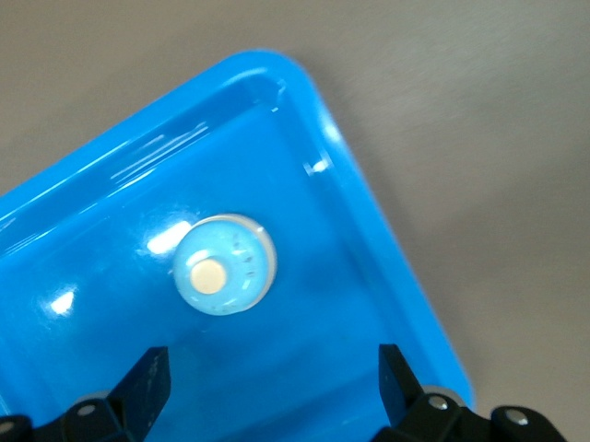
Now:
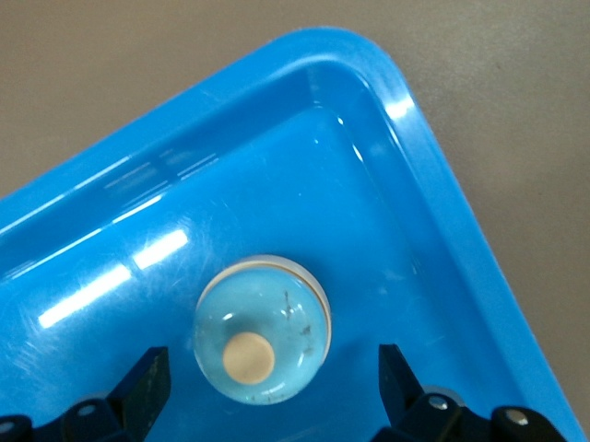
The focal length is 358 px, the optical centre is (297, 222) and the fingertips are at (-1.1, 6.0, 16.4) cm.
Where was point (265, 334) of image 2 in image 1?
[220, 261]
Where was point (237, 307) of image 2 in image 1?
[202, 245]
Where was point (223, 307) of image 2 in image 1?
[192, 246]
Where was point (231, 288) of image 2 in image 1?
[199, 233]
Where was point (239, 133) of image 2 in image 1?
[206, 124]
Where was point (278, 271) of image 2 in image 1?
[232, 221]
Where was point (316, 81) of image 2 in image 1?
[255, 87]
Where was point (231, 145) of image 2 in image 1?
[202, 132]
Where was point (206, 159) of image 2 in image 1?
[183, 142]
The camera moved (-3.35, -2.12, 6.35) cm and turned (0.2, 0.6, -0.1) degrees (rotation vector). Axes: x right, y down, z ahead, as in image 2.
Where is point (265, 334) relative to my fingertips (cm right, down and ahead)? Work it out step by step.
In image 1: (220, 261)
Lens distortion: small
Corrected for the turn = (220, 261) rotated by (-0.2, -0.6, 0.1) degrees = (216, 262)
Parallax in y = 262 - 334 = -72 px
Pixels from centre = 262 - 222 = 40 px
Depth = (focal length · move down - pixels from centre · move ahead) / parallax = (358 · (-2.12) - 40 · 6.35) / (-72) = (-758.96 - 254) / (-72) = -1012.96 / (-72) = 14.1 cm
Right of the camera = (x - centre x) · depth / focal length = (265 - 297) · 14.1 / 358 = -1.3 cm
Down from the camera = (y - centre y) · depth / focal length = (334 - 222) · 14.1 / 358 = 4.4 cm
Offset = (right, down, depth) - fingertips = (-1.3, 4.4, 14.1) - (-1.1, 6.0, 16.4) = (-0.2, -1.6, -2.3) cm
Between the fingers? no
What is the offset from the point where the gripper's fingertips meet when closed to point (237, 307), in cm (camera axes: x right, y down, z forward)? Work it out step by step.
In image 1: (202, 245)
Lens distortion: small
Corrected for the turn = (202, 245) rotated by (-0.2, -0.6, 0.1) degrees = (198, 246)
Parallax in y = 246 - 307 = -61 px
Pixels from centre = 246 - 222 = 24 px
Depth = (focal length · move down - pixels from centre · move ahead) / parallax = (358 · (-2.12) - 24 · 6.35) / (-61) = (-758.96 - 152.4) / (-61) = -911.36 / (-61) = 14.9 cm
Right of the camera = (x - centre x) · depth / focal length = (237 - 297) · 14.9 / 358 = -2.5 cm
Down from the camera = (y - centre y) · depth / focal length = (307 - 222) · 14.9 / 358 = 3.5 cm
Offset = (right, down, depth) - fingertips = (-2.5, 3.5, 14.9) - (-1.1, 6.0, 16.4) = (-1.4, -2.5, -1.5) cm
Between the fingers? no
